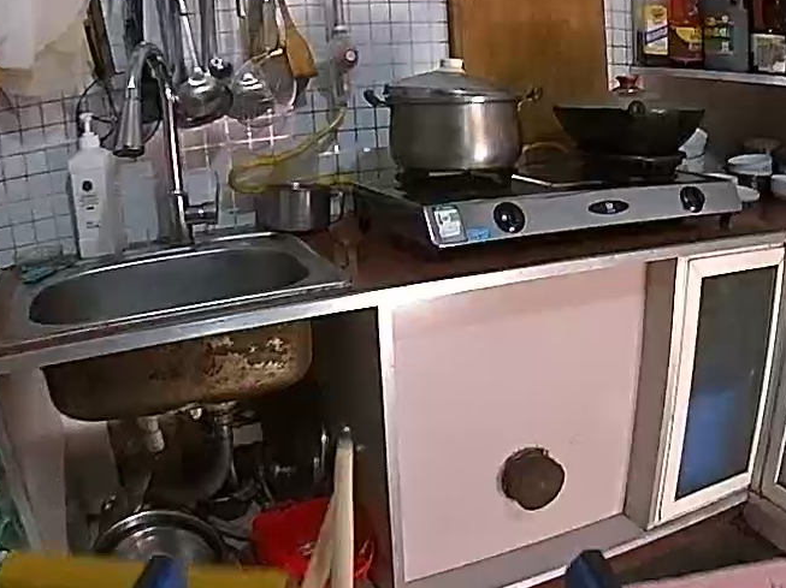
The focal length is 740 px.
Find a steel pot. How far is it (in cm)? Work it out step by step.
Position in the image: (451, 123)
Edges: (390, 115), (518, 115)
Apparent size = 518 - 390 = 128 px
Real size ≈ 22.6 cm
Depth = focal length × real size / apparent size = 740 × 22.6 / 128 = 130.7 cm
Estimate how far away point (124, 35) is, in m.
1.279
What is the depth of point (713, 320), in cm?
135.6
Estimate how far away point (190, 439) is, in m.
1.519
